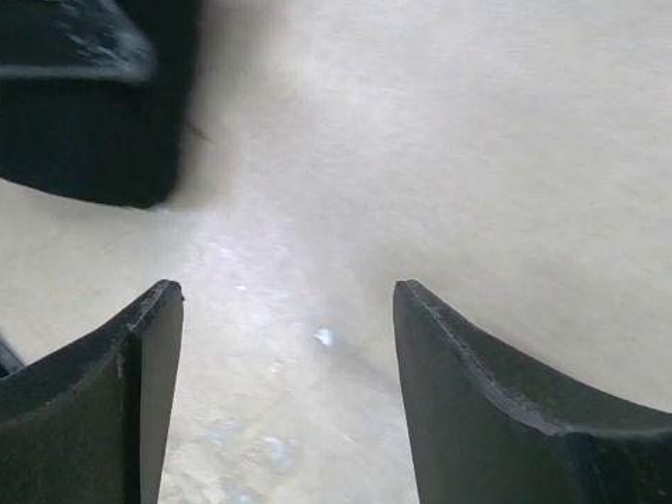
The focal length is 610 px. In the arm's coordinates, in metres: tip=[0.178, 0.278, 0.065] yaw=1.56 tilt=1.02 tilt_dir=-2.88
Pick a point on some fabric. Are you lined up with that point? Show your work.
Fabric: pixel (83, 142)
Spot straight below the gripper: (360, 287)
Offset right in the picture ≈ -0.077 m
Offset up in the picture ≈ 0.046 m
Picture right, in the arm's axes = (cos(yaw), sin(yaw)) = (cos(1.56), sin(1.56)) = (0.011, 1.000)
Picture up, in the arm's axes = (-sin(yaw), cos(yaw)) = (-1.000, 0.011)
Move = offset right × picture right + offset up × picture up = -0.077 × (0.011, 1.000) + 0.046 × (-1.000, 0.011) = (-0.047, -0.076) m
New position = tip + move = (0.178, 0.278) + (-0.047, -0.076) = (0.131, 0.202) m
Length of the move = √((-0.047)² + (-0.076)²) = 0.089 m
Lined up (within 0.02 m)? 0.089 ≥ 0.02, so no
